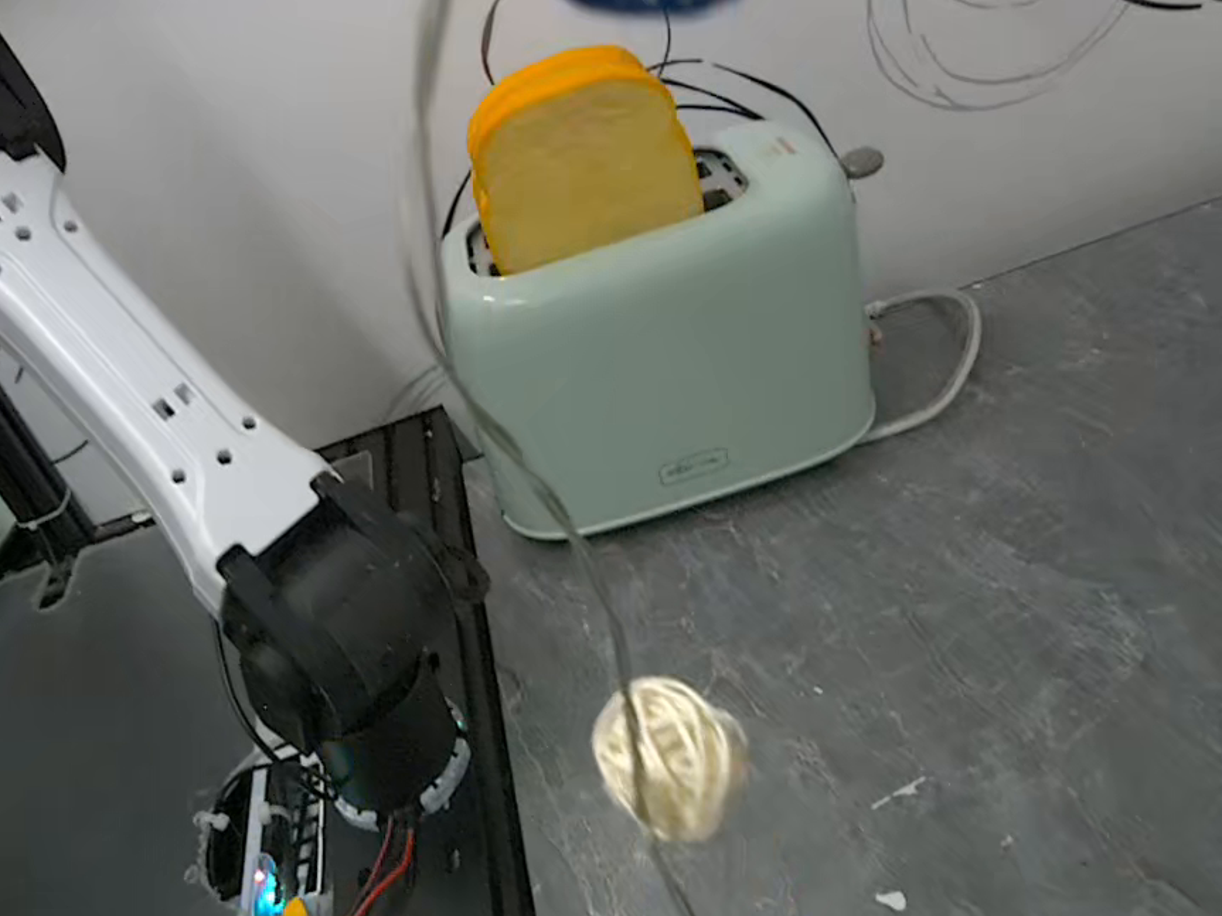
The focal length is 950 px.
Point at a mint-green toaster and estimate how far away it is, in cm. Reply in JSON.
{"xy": [669, 361], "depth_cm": 49.4}
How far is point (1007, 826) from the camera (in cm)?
37.1
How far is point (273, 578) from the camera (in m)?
0.357
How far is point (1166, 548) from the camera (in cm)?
44.9
